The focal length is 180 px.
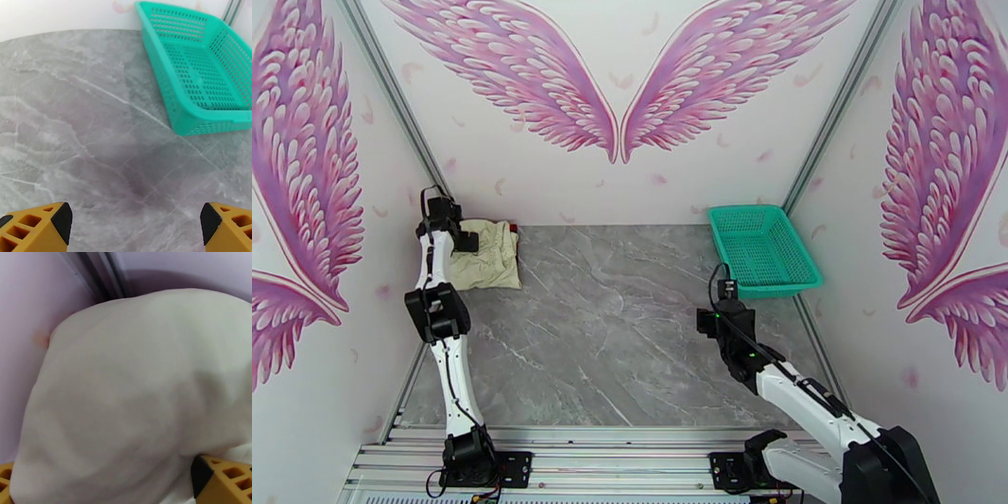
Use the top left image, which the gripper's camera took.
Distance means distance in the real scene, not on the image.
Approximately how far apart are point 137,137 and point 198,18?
0.366 meters

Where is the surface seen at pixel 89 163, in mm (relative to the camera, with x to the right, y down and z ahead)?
(-50, 51, 232)

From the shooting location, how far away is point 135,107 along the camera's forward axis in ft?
0.953

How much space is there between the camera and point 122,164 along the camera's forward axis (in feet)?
0.773

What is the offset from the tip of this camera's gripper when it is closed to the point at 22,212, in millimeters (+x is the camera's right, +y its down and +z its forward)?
(-62, -5, -20)

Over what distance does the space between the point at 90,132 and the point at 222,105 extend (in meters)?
0.266

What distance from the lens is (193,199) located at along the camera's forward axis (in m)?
0.216

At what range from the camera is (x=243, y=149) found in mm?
268

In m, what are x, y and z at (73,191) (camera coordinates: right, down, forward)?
(-0.068, 0.084, 0.208)

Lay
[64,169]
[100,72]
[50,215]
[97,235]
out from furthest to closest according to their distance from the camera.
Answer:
[100,72], [64,169], [97,235], [50,215]

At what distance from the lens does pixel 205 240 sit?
0.253 feet

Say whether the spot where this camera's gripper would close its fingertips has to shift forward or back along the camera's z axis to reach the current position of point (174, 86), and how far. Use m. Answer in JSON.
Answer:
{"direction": "forward", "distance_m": 0.088}

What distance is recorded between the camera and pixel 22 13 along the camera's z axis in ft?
1.090

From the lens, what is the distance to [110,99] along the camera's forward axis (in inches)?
11.58

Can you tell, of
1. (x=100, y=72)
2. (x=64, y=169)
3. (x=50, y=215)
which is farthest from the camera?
(x=100, y=72)

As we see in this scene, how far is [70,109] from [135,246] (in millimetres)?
225

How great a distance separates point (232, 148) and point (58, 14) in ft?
1.703

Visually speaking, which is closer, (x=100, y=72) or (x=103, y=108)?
(x=103, y=108)

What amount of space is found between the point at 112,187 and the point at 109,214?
0.036 m

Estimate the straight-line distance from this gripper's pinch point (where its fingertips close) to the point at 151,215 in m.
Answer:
0.131

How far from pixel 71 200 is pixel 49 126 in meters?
0.118

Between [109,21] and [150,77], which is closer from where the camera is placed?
[150,77]

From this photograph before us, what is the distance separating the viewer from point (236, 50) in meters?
0.329

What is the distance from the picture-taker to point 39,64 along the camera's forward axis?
33.1 centimetres

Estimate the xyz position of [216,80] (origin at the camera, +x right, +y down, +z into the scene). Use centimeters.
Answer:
(20.8, -10.5, 35.7)

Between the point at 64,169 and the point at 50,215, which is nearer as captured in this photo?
the point at 50,215

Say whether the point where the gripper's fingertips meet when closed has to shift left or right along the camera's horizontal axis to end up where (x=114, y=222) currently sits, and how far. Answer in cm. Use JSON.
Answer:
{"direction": "left", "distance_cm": 2.3}
